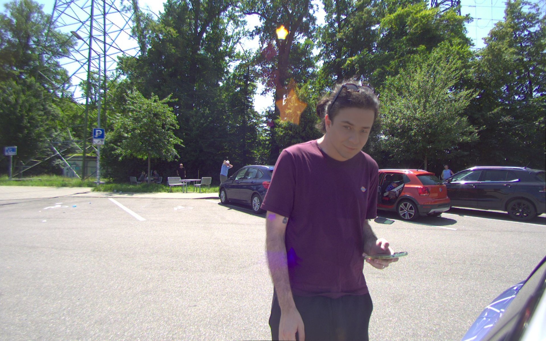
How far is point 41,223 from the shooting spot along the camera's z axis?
7.34 metres

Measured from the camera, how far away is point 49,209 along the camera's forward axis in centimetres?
968

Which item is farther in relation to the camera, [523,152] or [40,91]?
[40,91]

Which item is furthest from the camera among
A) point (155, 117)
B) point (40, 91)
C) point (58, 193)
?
point (40, 91)

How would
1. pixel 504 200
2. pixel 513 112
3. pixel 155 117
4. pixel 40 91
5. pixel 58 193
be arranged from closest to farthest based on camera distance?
pixel 504 200 → pixel 58 193 → pixel 155 117 → pixel 513 112 → pixel 40 91

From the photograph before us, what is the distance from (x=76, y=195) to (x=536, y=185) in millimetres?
18766

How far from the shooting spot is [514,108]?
20.6 m

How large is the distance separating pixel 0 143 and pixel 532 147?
4366cm

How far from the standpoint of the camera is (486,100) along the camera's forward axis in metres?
20.9

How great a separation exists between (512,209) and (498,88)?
16.4 metres

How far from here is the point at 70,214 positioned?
8.68 m

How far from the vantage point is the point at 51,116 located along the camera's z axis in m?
45.5

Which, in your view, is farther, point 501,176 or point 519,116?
point 519,116

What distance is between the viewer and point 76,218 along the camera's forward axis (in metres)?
8.07

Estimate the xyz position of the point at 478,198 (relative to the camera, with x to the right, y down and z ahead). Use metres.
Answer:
(6.87, 1.00, 9.29)

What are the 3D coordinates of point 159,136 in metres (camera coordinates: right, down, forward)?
(-6.98, -1.90, 17.98)

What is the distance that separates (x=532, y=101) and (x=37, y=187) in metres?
34.0

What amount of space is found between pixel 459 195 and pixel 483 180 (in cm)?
83

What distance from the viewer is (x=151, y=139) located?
58.4ft

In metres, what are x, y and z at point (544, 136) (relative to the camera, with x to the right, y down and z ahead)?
(20.37, -2.18, 20.90)

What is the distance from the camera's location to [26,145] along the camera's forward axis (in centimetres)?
2736

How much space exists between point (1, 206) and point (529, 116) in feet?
108

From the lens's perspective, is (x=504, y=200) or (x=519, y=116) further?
(x=519, y=116)
